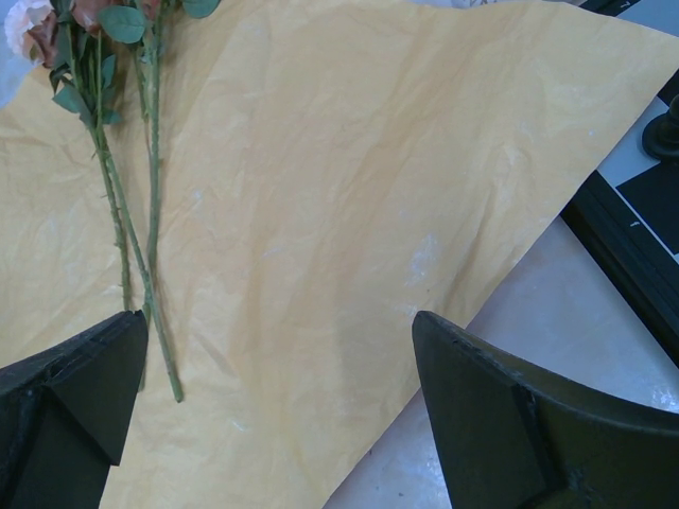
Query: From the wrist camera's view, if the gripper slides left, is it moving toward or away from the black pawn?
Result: away from
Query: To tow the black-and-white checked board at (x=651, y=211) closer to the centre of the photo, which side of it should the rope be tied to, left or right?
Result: left
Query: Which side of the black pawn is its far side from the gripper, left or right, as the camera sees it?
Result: right
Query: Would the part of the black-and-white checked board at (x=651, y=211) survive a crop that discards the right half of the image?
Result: no
